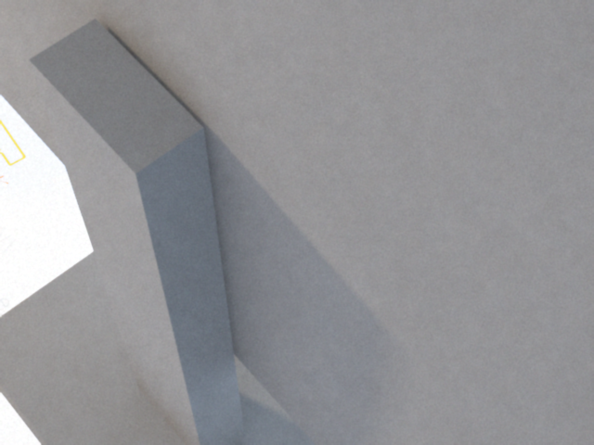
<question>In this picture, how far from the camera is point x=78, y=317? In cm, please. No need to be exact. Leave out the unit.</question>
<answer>61</answer>
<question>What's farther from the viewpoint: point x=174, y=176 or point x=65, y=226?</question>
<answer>point x=65, y=226</answer>
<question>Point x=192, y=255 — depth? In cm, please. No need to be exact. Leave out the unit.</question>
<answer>39</answer>
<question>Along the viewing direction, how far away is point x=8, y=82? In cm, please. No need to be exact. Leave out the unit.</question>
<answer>53</answer>
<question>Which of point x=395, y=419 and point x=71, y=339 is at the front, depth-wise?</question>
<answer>point x=395, y=419</answer>
